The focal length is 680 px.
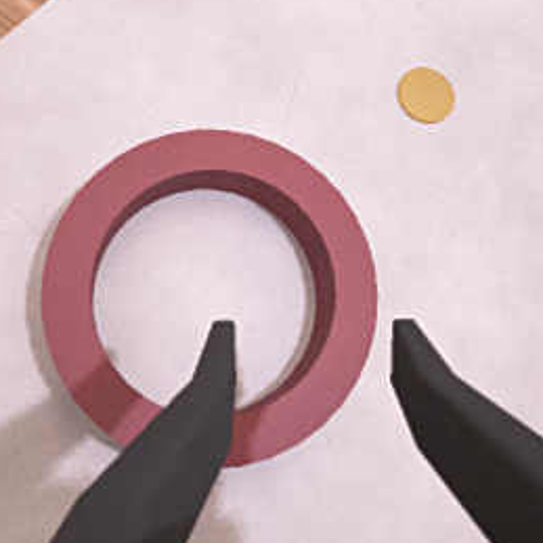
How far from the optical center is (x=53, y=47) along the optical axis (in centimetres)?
23.5

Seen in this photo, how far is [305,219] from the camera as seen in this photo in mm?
224

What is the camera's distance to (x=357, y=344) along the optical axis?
21.6 cm

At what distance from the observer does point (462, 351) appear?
0.249 metres

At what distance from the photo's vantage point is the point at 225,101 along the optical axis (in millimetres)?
246

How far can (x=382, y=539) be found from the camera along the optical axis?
0.233 metres

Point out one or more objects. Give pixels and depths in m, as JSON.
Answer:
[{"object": "coin", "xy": [426, 95], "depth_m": 0.261}]

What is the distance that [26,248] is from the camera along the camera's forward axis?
0.223m
